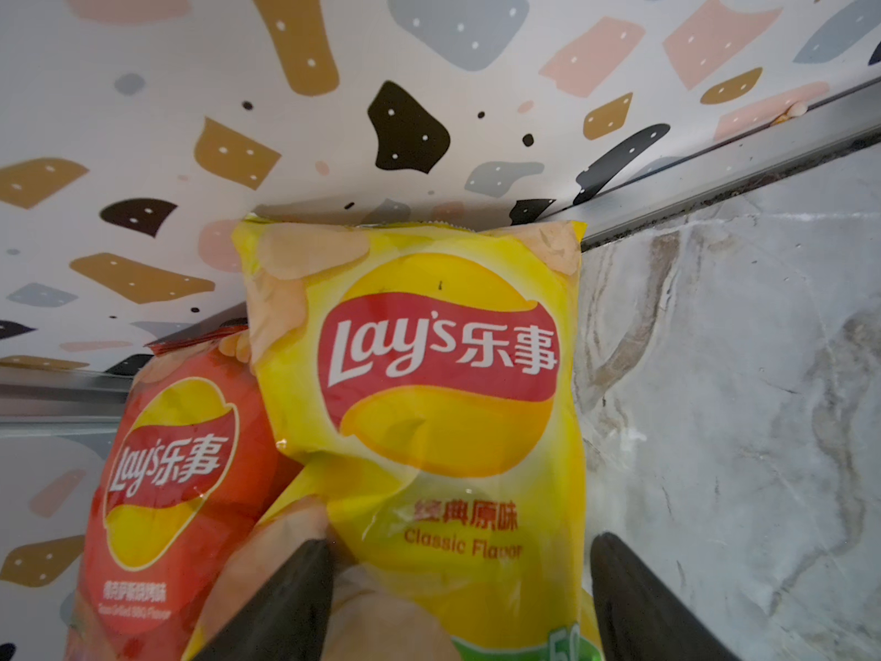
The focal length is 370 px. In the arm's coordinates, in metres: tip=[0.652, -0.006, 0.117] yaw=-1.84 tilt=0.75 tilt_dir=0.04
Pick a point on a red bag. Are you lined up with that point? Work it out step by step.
Red bag: pixel (167, 487)
Where the gripper would land if lowered straight down: (462, 548)
Offset right in the image ≈ -0.142 m
Offset up in the image ≈ 0.007 m
Image right, in the arm's axes = (cos(yaw), sin(yaw)) = (cos(-1.84), sin(-1.84)) = (-0.266, -0.964)
Image up, in the arm's axes = (-sin(yaw), cos(yaw)) = (0.964, -0.266)
Move = offset right × image right + offset up × image up = -0.142 × (-0.266, -0.964) + 0.007 × (0.964, -0.266) = (0.045, 0.135) m
Goal = tip + move = (0.652, -0.006) + (0.045, 0.135) = (0.697, 0.129) m
Distance to move = √(0.045² + 0.135²) = 0.142 m
Lined up (within 0.02 m)? 0.142 ≥ 0.02, so no
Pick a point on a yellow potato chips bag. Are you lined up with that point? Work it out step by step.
Yellow potato chips bag: pixel (430, 400)
Where the gripper would land if lowered straight down: (462, 548)
Offset right in the image ≈ -0.009 m
Offset up in the image ≈ 0.036 m
Image right, in the arm's axes = (cos(yaw), sin(yaw)) = (cos(-1.84), sin(-1.84)) = (-0.266, -0.964)
Image up, in the arm's axes = (-sin(yaw), cos(yaw)) = (0.964, -0.266)
Move = offset right × image right + offset up × image up = -0.009 × (-0.266, -0.964) + 0.036 × (0.964, -0.266) = (0.037, -0.001) m
Goal = tip + move = (0.652, -0.006) + (0.037, -0.001) = (0.689, -0.007) m
Distance to move = √(0.037² + (-0.001)²) = 0.037 m
Lined up (within 0.02 m)? 0.037 ≥ 0.02, so no
